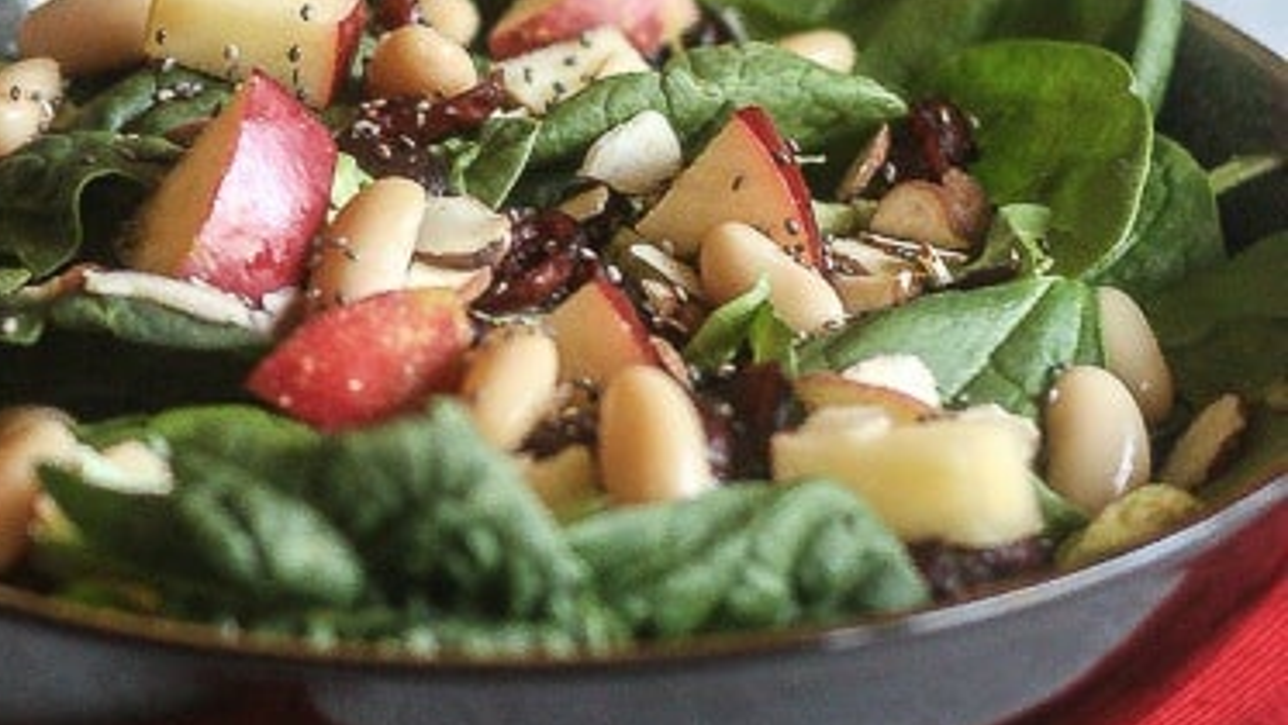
The physical length of the diced apple chunk at (x=923, y=471) comes to roughly 30 millimetres.
